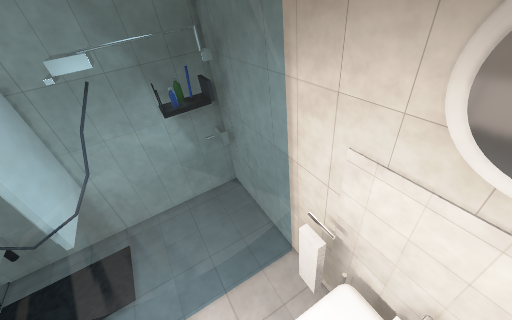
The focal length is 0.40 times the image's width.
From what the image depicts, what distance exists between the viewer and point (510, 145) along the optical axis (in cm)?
55.0

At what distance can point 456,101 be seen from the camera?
0.626 metres

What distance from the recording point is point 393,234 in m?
1.024

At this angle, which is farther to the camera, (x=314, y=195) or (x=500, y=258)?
(x=314, y=195)

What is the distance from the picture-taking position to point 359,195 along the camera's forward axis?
3.679 ft

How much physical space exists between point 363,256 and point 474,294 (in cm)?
53.0

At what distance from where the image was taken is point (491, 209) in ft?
2.161

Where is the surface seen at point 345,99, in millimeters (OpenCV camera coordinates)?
(397, -269, 973)

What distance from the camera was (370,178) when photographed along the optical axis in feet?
3.322

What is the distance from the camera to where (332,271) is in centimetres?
175.5

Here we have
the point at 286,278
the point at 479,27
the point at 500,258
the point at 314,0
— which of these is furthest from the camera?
the point at 286,278

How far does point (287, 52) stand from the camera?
1189 millimetres

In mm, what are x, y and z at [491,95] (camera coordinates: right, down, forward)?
(585, -160, 544)

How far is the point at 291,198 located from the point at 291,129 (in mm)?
693

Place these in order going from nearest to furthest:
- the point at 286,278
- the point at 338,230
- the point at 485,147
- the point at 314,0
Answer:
the point at 485,147
the point at 314,0
the point at 338,230
the point at 286,278

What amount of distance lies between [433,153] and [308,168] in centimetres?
77.0

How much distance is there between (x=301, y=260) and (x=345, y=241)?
0.312 metres

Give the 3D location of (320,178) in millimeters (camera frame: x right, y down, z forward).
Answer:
(408, 117, 1387)

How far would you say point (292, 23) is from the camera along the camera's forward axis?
1072 mm

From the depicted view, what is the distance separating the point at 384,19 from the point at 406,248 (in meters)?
0.937

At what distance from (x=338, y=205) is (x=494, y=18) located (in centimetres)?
102.4

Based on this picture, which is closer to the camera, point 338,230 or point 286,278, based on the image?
point 338,230
